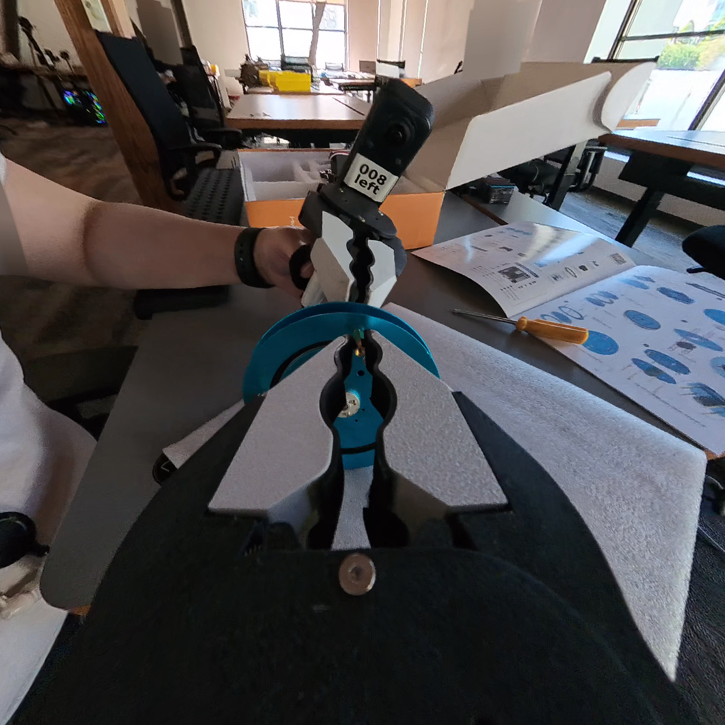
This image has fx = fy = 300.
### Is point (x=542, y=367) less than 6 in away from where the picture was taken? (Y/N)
N

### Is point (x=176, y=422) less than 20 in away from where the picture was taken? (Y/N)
Y

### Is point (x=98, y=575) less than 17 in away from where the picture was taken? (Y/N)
Y

